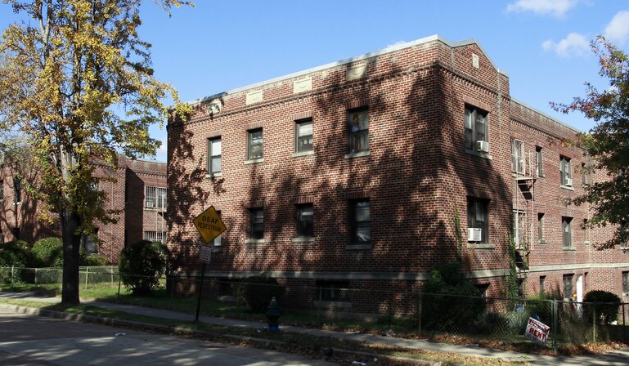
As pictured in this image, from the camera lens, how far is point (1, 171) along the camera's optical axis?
42.3 m

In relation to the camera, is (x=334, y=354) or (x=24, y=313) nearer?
(x=334, y=354)

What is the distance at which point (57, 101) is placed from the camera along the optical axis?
807 inches

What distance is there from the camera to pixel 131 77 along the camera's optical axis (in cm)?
2205

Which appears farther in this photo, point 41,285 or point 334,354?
point 41,285

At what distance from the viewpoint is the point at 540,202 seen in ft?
85.5

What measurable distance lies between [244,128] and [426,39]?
314 inches

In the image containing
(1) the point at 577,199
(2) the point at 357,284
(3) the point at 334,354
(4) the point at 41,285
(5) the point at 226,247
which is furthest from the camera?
(4) the point at 41,285

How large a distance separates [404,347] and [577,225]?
63.8 ft

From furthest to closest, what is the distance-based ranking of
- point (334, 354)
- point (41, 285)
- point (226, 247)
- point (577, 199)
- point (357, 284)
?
point (41, 285), point (226, 247), point (357, 284), point (577, 199), point (334, 354)

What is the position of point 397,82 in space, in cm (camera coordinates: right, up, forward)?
(258, 314, 1951)

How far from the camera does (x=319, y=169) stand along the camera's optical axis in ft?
69.1

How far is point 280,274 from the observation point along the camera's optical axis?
21698 mm

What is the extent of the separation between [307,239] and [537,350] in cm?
919

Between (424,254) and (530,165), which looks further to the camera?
(530,165)

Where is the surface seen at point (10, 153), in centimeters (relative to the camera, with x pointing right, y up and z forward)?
(-1484, 145, 3080)

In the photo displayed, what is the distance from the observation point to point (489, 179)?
2089cm

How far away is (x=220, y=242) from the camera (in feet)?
78.9

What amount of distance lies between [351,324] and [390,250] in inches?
107

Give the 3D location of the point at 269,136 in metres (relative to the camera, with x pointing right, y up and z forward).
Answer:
(-1.63, 1.68, 22.80)

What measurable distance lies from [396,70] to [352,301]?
7344 mm

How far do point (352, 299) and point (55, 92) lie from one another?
458 inches

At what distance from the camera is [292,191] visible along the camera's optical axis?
71.2 ft
